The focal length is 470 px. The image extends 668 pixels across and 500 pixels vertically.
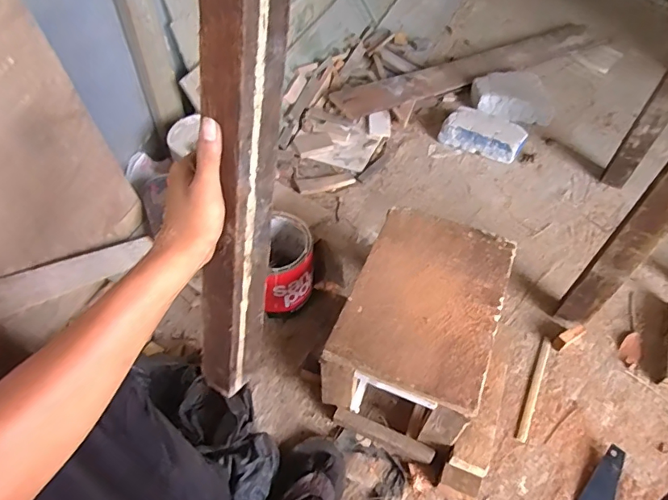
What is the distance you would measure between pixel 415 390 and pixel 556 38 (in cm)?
154.3

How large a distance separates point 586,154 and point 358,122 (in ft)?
2.067

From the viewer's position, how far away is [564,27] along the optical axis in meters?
1.708

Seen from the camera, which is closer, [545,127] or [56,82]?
[56,82]

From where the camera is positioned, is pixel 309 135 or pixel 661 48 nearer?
pixel 309 135

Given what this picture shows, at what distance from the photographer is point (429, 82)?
4.736ft

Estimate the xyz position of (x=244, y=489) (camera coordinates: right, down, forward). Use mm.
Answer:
(-131, 351, 694)

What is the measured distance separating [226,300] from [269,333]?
44.4cm

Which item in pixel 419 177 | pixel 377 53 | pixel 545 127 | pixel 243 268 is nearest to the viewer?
pixel 243 268

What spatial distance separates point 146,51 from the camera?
3.358 feet

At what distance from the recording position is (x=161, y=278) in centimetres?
41.7

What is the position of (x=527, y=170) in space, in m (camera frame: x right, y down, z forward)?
(0.509, -0.209, 1.247)

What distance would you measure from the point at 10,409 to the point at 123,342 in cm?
8.8

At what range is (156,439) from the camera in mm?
565

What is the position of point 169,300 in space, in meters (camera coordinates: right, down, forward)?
(-0.149, 0.045, 0.427)

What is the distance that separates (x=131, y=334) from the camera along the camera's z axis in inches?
15.79

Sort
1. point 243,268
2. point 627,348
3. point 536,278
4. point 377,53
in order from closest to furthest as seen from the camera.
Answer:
point 243,268 < point 627,348 < point 536,278 < point 377,53

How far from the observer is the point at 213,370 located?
0.569 metres

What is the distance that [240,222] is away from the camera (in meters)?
0.443

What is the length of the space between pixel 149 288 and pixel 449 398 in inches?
16.76

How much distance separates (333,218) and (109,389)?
0.776 meters

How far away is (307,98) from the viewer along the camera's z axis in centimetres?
133.9
